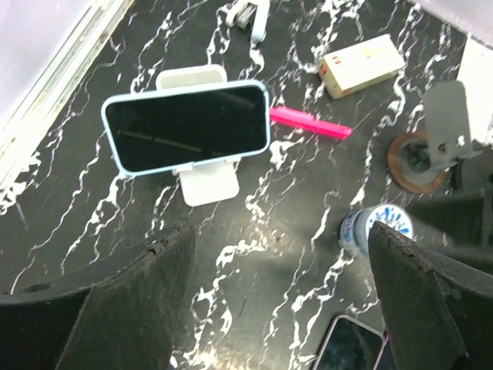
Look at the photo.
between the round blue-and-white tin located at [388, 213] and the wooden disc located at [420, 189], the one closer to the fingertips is the round blue-and-white tin.
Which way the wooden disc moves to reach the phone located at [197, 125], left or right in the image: left.
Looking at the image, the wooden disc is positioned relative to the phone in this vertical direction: down.
